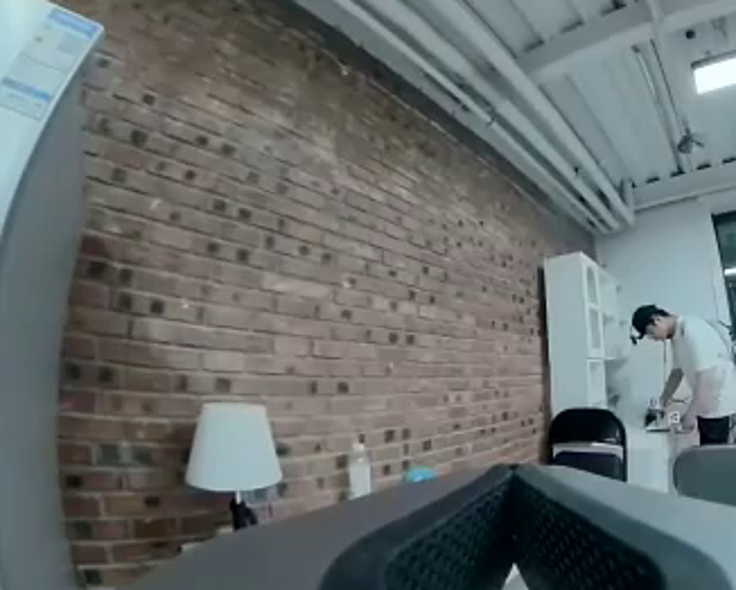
Estimate depth: the point at (409,349). I need it in centimetres. Just the number.
Answer: 127.8
Which one is more in the foreground, the point at (231,505) or the point at (574,25)?
Answer: point at (231,505)
Of the point at (272,148) and the point at (680,127), which has the smaller depth?
Answer: point at (272,148)
